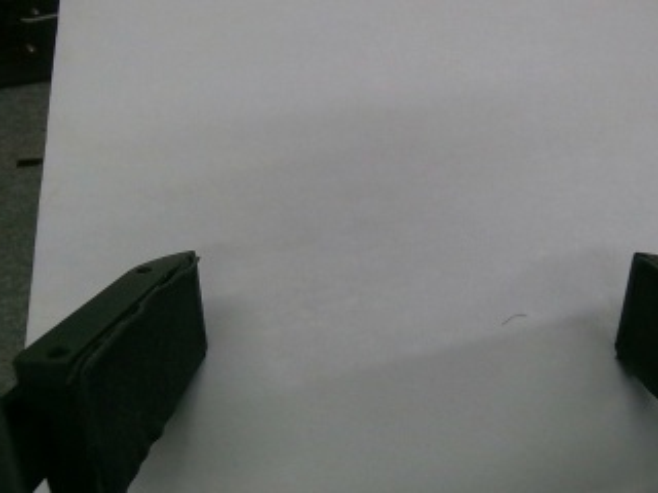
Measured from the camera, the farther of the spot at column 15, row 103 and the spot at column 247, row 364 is the spot at column 15, row 103.
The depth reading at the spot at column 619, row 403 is 3.3 inches.
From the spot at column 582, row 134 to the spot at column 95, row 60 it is 5.8 inches.
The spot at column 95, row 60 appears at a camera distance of 5.7 inches.
